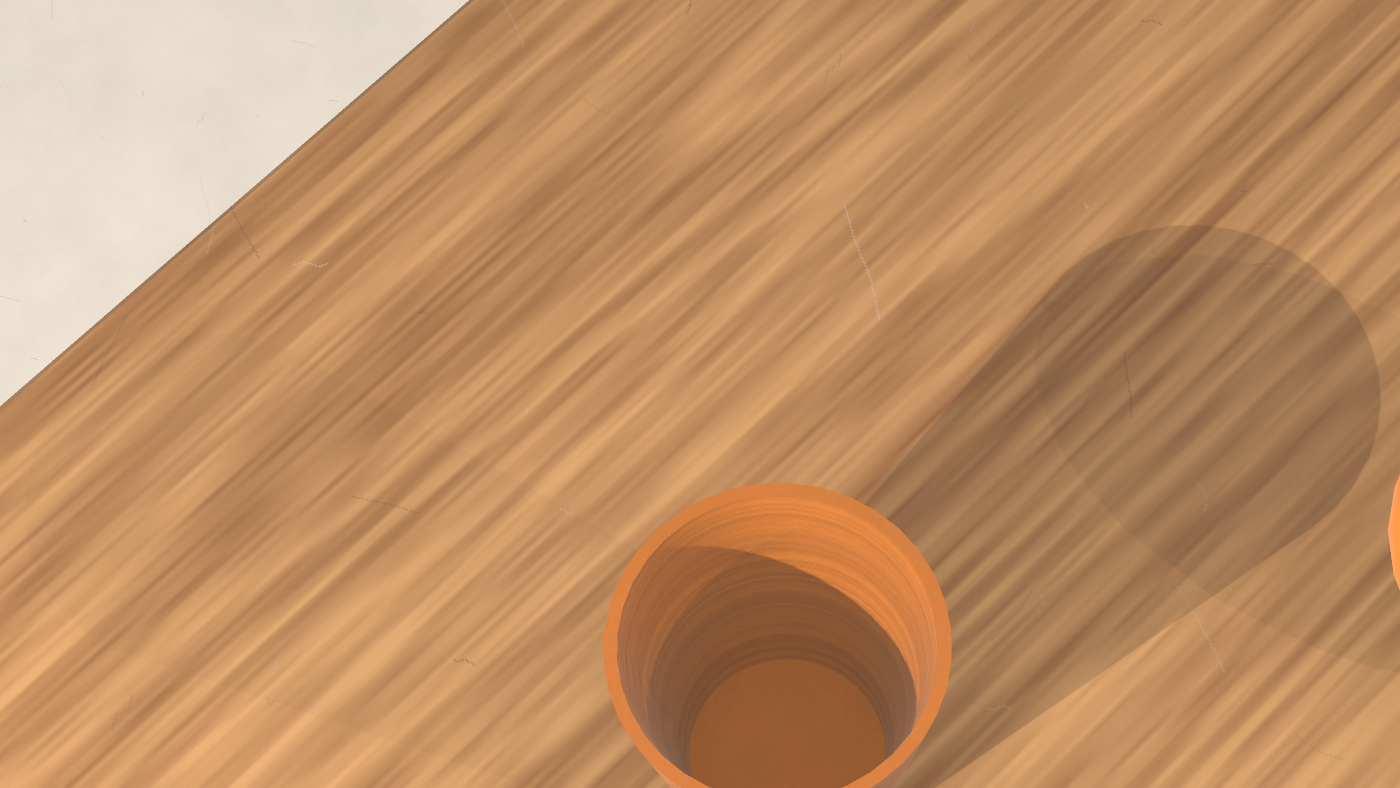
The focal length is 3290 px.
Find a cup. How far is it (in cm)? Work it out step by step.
Pixel: (778, 643)
Opposite edges: (604, 635), (950, 635)
Span in pixels = 950 - 604 = 346 px
Real span ≈ 7.6 cm
Distance from the camera = focal length · real span / span in pixels = 3290 · 7.6 / 346 = 72.3 cm
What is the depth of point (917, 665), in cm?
74.7
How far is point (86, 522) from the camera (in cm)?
83.4
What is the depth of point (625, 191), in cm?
86.3
